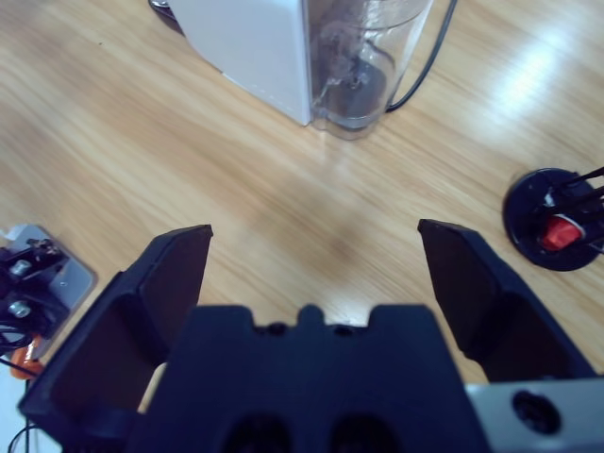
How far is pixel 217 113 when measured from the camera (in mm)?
335

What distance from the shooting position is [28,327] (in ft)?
0.893

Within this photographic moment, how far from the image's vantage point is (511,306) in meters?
0.074

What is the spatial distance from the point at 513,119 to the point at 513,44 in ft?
0.334

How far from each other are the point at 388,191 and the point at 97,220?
0.332 metres

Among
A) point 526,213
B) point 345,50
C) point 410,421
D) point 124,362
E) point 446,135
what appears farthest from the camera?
point 446,135

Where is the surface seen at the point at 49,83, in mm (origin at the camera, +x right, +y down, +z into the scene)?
(-340, -204, 352)

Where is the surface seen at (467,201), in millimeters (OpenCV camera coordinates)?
(173, -42, 307)

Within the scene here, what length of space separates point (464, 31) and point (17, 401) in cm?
67.0

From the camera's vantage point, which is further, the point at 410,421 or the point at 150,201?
the point at 150,201

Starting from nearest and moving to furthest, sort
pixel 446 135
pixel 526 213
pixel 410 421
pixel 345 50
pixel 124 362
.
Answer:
pixel 410 421 → pixel 124 362 → pixel 345 50 → pixel 526 213 → pixel 446 135

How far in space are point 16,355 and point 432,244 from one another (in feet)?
1.319

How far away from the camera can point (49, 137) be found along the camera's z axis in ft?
1.112

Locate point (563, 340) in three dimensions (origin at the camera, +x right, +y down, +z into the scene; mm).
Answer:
(56, 22, 61)

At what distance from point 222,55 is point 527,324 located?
0.355 meters

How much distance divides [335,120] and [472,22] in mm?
232

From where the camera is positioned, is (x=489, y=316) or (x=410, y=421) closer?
(x=410, y=421)

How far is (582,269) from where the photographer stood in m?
0.291

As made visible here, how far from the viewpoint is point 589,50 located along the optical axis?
0.329m

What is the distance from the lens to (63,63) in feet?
1.169

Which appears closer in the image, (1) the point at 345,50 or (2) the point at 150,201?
(1) the point at 345,50

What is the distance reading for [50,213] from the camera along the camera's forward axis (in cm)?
32.3

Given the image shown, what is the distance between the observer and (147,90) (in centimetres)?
34.4
